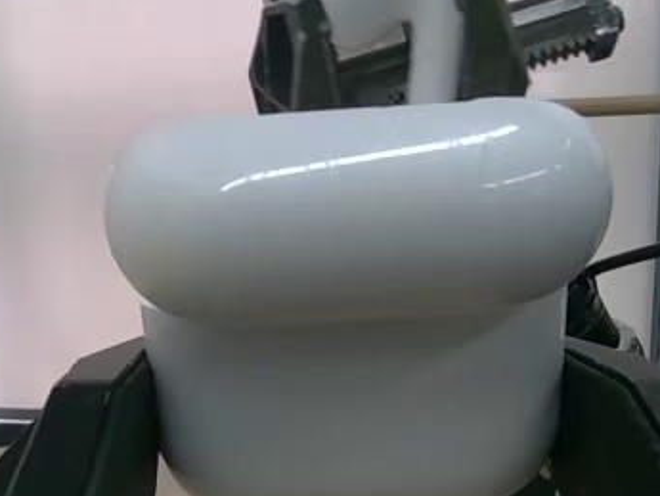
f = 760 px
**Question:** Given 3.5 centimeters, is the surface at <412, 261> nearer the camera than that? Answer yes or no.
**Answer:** no

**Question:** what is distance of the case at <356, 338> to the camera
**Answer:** Depth: 8.2 centimeters.

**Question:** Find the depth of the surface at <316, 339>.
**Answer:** About 8.2 centimeters.

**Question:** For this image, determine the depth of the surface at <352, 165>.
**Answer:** Looks like 7.3 centimeters.

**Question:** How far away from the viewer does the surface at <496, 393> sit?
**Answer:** The camera is 8.4 centimeters from the surface at <496, 393>.

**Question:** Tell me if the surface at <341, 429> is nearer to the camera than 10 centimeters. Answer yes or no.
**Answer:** yes

